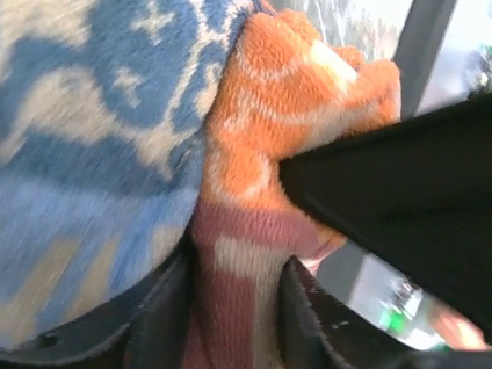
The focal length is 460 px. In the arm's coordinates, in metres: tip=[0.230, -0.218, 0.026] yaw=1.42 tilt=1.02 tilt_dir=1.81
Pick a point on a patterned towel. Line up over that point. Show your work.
Patterned towel: at (294, 94)
Where the gripper would land: (189, 242)
Offset right in the picture ≈ 0.012 m
Offset up in the picture ≈ 0.055 m
Picture right, in the arm's axes = (cos(yaw), sin(yaw)) = (cos(1.42), sin(1.42)) = (0.150, 0.989)
Picture up, in the arm's axes = (-sin(yaw), cos(yaw)) = (-0.989, 0.150)
Move = offset right × picture right + offset up × picture up = 0.012 × (0.150, 0.989) + 0.055 × (-0.989, 0.150) = (-0.053, 0.020) m
Goal = tip + move = (0.230, -0.218) + (-0.053, 0.020) = (0.177, -0.198) m
Distance to move = √((-0.053)² + 0.020²) = 0.057 m
Lined up to begin with (within 0.02 m)? 0.057 ≥ 0.02, so no
